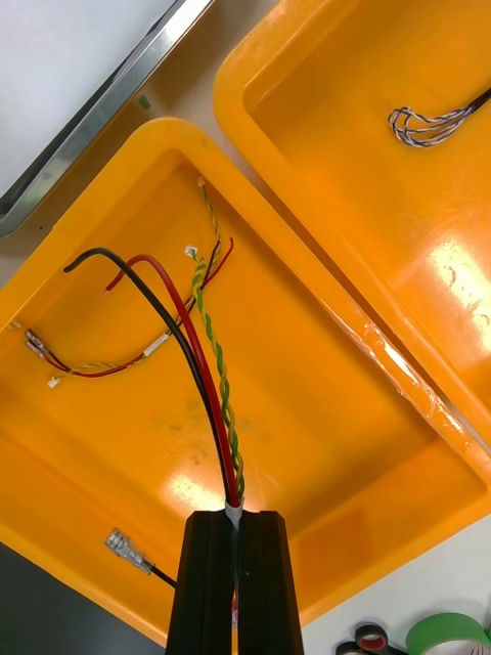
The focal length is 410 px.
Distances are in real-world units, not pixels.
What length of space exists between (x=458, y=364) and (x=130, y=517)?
1.034 feet

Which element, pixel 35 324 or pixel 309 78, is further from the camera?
pixel 35 324

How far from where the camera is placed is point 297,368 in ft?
1.047

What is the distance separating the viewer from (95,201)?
0.211m

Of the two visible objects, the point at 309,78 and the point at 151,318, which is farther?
the point at 151,318

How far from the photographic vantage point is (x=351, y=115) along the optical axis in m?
0.255

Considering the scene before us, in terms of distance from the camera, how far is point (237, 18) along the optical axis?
240 mm

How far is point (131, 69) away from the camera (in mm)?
221

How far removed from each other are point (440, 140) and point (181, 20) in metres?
0.172

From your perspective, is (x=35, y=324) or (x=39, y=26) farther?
(x=35, y=324)

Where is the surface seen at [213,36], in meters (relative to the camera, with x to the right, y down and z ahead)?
(-0.014, -0.177, 0.243)

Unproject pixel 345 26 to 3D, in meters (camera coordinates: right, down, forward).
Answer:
(0.065, -0.179, 0.238)

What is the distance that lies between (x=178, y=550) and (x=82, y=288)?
0.266 metres

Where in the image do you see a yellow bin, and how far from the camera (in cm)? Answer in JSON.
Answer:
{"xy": [338, 429], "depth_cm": 34.0}

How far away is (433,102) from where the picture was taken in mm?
252

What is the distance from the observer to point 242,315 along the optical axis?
0.303 m

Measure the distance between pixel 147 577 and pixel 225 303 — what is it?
10.00 inches

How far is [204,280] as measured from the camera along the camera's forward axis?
29.3cm
